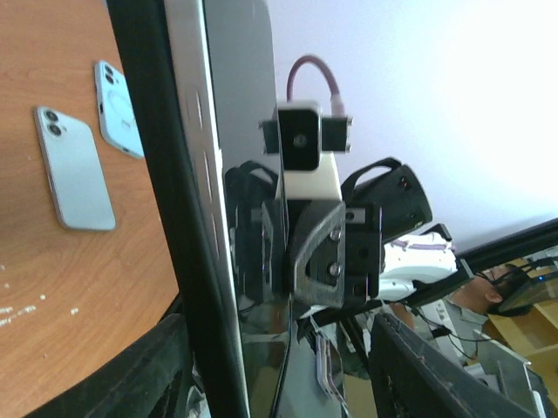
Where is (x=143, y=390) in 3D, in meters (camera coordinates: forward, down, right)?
(0.065, 0.035, -0.026)

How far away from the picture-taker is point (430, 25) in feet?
2.000

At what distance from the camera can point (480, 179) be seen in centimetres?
68.9

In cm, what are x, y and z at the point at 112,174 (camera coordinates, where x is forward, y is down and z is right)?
(44.7, -4.7, -21.5)

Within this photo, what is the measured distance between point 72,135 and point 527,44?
74.1cm

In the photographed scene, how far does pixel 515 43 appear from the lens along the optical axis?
0.598 metres

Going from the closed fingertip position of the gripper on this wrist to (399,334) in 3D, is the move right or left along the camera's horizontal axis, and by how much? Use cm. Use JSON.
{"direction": "right", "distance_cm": 2.7}

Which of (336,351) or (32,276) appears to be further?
(336,351)

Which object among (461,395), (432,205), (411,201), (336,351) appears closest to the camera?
(461,395)

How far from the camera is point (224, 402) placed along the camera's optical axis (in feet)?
0.298

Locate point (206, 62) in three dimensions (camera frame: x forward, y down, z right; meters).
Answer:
(0.065, -0.028, -0.013)

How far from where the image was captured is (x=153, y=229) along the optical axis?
0.478 m

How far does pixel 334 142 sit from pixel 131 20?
0.170 m

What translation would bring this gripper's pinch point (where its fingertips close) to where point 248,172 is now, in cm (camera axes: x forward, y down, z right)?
(0.2, -4.5, -0.9)

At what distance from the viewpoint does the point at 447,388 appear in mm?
56

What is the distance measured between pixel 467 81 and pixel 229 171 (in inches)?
27.70

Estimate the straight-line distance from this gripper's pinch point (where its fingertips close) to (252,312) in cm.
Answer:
1.0

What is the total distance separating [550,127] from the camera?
0.637 metres

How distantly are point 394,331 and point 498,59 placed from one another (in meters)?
0.718

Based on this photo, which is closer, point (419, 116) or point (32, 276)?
point (32, 276)

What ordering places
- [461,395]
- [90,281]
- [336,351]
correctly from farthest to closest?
[336,351] → [90,281] → [461,395]

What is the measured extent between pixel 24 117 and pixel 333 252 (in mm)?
355

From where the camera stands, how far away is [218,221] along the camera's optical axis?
2.97 inches

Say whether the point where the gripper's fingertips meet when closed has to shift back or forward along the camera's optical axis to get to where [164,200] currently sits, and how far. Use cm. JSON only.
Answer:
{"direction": "back", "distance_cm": 2.2}

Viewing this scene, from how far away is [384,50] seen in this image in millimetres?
634

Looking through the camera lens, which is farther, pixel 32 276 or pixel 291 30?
pixel 291 30

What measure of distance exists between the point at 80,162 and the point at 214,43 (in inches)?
15.29
